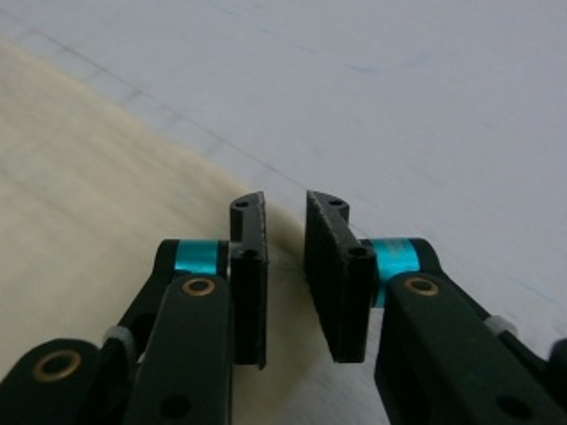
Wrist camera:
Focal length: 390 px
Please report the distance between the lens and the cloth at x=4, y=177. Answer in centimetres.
It's roughly 11.5 cm from the lens.

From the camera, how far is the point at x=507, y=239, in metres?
0.128 m from the camera.

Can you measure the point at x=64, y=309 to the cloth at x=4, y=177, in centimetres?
I get 5.1 cm.

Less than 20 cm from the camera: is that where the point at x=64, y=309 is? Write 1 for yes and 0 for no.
1

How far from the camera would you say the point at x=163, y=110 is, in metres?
Close to 0.136 m.

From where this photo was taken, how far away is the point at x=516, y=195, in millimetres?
About 138 mm.

